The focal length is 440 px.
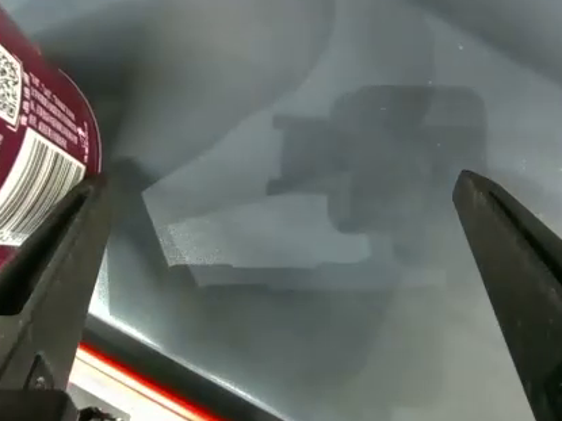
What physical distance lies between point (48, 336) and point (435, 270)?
0.356ft

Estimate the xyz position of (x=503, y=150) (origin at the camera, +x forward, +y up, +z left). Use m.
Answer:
(0.149, 0.019, -0.072)

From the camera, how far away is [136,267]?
0.422 ft

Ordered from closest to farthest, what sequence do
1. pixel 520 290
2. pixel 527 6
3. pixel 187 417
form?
1. pixel 520 290
2. pixel 187 417
3. pixel 527 6

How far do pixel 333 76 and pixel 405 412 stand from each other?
10.5cm

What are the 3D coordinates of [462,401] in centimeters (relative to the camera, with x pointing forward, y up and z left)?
(13.6, -5.6, -5.3)

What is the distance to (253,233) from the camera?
0.135 metres

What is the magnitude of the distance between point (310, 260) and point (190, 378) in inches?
1.95

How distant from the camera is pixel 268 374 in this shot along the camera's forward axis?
0.424ft

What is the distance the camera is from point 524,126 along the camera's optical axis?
0.152m

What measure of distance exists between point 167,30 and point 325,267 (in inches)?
3.56

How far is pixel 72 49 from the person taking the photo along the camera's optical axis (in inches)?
5.35

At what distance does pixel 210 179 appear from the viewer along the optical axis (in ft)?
0.444

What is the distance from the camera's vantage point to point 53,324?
0.273 ft

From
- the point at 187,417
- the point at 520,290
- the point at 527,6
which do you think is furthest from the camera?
the point at 527,6

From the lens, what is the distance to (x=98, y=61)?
136mm

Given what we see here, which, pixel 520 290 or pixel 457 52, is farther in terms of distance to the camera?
pixel 457 52

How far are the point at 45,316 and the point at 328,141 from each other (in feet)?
0.311

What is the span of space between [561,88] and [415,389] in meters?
0.110

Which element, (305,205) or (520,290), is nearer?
(520,290)

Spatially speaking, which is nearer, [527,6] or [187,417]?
[187,417]

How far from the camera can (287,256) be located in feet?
0.443

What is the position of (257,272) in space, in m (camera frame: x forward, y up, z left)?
(0.133, -0.019, 0.007)
